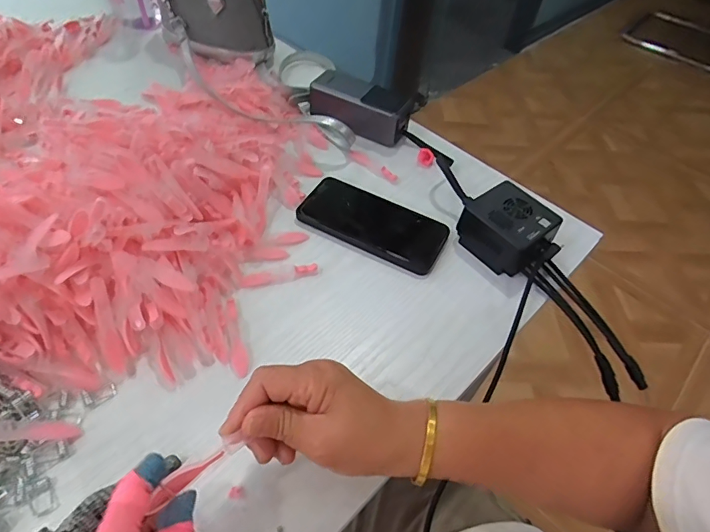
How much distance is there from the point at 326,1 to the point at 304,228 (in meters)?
1.66

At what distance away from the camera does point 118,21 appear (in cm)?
76.0

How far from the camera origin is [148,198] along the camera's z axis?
431 millimetres

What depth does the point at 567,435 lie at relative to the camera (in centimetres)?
30.9

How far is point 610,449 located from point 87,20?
3.015ft

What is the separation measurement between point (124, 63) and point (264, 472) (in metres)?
0.67

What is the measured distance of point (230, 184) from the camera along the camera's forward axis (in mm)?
505

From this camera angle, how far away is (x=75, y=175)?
43.2 cm

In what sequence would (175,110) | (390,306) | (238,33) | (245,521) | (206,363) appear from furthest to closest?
(238,33) → (175,110) → (390,306) → (206,363) → (245,521)

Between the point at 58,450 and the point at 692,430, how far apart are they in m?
0.44

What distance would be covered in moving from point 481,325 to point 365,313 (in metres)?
0.11

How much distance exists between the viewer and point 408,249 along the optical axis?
1.561ft

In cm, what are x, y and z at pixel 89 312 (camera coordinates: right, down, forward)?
(-21.7, 3.8, 37.1)

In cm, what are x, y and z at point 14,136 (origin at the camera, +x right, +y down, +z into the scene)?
(-40.8, -15.6, 54.4)

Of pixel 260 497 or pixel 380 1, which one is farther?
pixel 380 1

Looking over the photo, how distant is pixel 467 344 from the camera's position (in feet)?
1.37

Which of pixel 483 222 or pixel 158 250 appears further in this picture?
pixel 483 222

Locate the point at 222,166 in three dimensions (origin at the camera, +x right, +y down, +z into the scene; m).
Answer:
(-0.147, -0.111, 0.504)

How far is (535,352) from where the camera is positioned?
4.199 feet

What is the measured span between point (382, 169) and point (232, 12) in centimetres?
32.5

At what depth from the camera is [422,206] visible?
0.53 metres

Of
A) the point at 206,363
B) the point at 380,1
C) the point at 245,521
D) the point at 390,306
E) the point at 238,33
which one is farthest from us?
the point at 380,1

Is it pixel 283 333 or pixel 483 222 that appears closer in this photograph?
pixel 283 333
